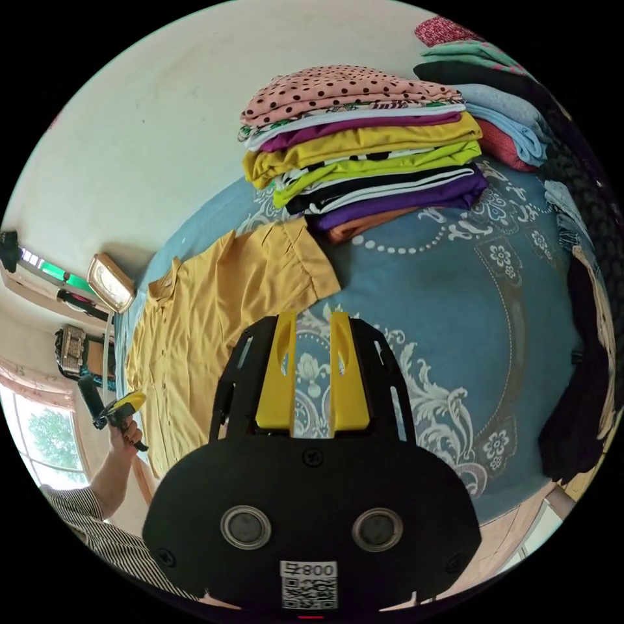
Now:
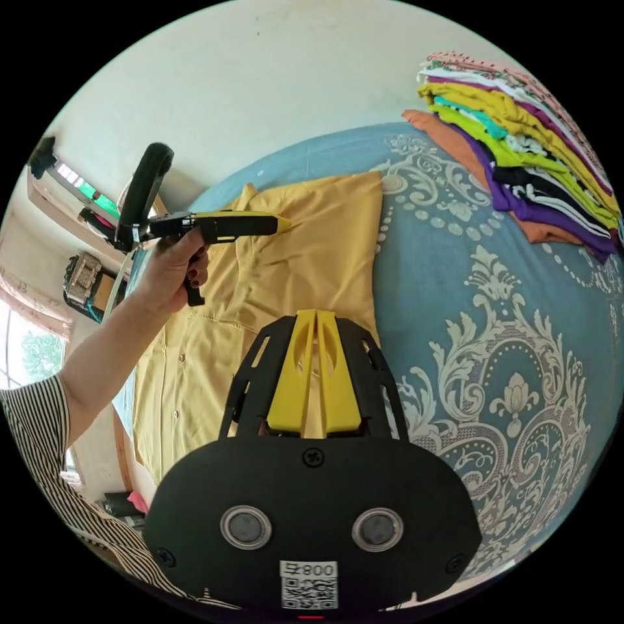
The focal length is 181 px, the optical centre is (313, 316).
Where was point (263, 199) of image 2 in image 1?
[185, 269]
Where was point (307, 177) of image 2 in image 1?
[206, 243]
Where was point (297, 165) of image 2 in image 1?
[202, 231]
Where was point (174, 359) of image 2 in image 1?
[161, 387]
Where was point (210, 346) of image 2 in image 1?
[176, 371]
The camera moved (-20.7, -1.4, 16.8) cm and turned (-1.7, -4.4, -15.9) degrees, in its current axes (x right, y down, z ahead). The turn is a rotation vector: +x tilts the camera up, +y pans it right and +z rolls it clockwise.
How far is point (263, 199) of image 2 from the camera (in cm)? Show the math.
In image 1: (185, 269)
Lens distortion: too large to triangulate
Depth by eye ≈ 33.8 cm
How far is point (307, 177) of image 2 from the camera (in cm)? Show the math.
In image 1: (206, 243)
Lens distortion: too large to triangulate
Depth by eye ≈ 33.3 cm
